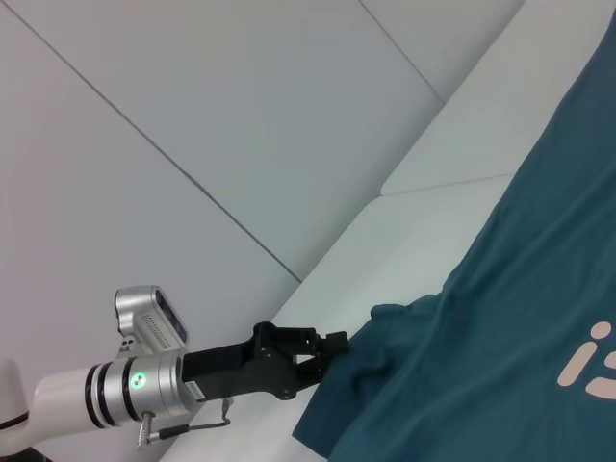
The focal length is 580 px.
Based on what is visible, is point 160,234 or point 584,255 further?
point 160,234

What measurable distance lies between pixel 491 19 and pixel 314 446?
855 millimetres

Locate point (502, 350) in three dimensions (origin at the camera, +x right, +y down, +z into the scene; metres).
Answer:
(0.139, 0.085, 0.429)

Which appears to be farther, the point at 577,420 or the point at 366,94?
the point at 366,94

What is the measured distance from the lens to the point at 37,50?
73.4cm

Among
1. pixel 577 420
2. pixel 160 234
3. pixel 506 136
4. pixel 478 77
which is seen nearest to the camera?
pixel 577 420

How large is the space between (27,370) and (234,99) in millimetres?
460

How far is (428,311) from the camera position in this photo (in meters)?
0.543

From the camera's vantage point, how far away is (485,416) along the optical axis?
39.8 centimetres

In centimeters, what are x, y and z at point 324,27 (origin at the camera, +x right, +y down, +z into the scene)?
(1.8, -32.7, 92.7)

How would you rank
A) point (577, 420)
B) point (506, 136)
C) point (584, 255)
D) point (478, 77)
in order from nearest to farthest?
point (577, 420), point (584, 255), point (506, 136), point (478, 77)

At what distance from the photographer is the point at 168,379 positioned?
1.681 ft

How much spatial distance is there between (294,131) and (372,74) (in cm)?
17.8

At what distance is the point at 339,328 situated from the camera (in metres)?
0.664

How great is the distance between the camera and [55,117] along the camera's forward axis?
29.47 inches

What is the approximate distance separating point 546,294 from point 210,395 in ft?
0.984

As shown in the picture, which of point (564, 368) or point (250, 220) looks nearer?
point (564, 368)

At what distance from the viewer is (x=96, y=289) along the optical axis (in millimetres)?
784

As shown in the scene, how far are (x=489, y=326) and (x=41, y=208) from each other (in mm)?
571

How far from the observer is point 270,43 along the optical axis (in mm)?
885

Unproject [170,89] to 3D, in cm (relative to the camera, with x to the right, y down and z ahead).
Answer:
(-19.8, -20.2, 81.5)

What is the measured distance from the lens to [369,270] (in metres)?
0.717

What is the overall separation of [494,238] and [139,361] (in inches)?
13.55
